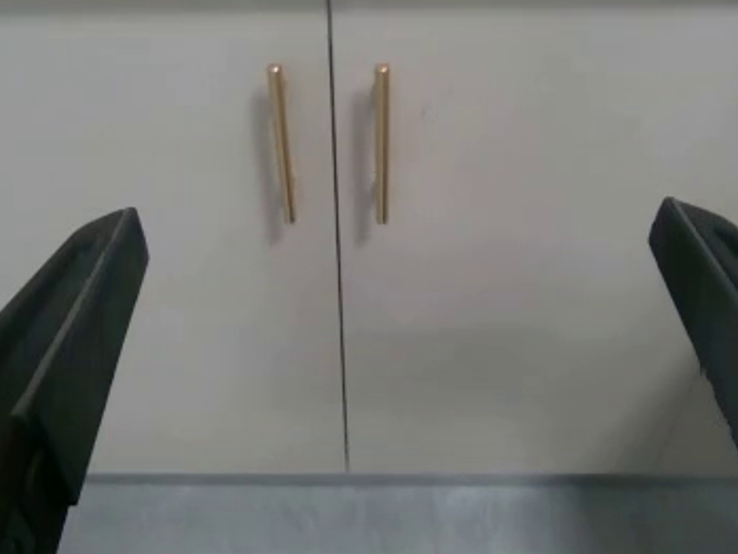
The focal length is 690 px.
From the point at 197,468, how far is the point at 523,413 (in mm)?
427

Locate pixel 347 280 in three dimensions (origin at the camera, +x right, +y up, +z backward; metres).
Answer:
(-0.022, -0.003, -0.682)

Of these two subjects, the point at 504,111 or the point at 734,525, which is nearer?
the point at 504,111

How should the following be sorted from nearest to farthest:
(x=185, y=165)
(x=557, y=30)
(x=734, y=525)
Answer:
(x=557, y=30) → (x=185, y=165) → (x=734, y=525)

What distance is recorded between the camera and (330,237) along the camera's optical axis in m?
0.643

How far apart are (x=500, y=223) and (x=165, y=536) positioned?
66.8cm

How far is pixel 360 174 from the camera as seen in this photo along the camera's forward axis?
594 mm

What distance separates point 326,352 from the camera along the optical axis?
755 mm

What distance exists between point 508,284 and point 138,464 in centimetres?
54.4

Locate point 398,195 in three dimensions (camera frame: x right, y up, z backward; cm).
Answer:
(2.5, 7.2, -61.1)

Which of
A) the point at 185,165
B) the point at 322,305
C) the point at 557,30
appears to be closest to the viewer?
the point at 557,30

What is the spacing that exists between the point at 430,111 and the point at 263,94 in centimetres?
13.4

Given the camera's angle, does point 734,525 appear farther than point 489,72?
Yes

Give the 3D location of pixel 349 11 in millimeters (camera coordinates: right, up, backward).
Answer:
(-15, 193, -495)

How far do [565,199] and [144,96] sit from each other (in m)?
0.370

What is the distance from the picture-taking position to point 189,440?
34.07 inches

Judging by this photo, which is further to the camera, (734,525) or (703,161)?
(734,525)

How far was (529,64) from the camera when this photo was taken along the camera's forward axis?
527 millimetres

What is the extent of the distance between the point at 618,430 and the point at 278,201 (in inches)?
20.77

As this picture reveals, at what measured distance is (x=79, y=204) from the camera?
0.612 metres

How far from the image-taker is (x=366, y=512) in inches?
39.15

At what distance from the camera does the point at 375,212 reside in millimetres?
593

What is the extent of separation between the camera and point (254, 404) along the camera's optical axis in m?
0.818
